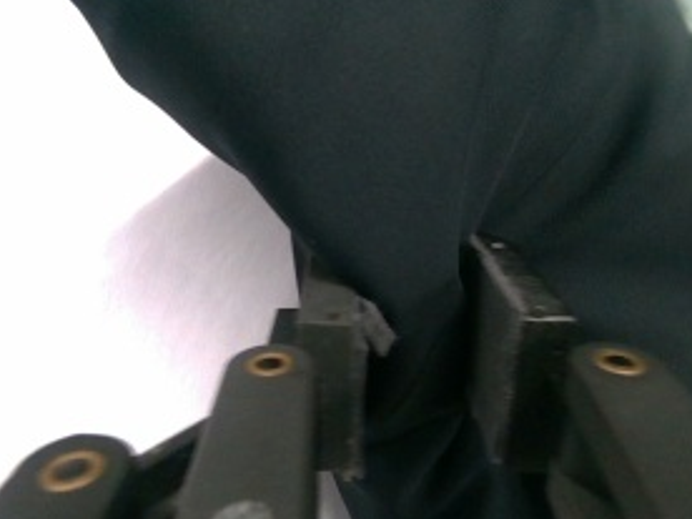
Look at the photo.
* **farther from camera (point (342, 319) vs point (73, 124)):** point (73, 124)
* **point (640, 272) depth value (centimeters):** 11.0
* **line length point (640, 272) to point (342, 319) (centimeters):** 6.8
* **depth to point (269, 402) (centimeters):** 6.5
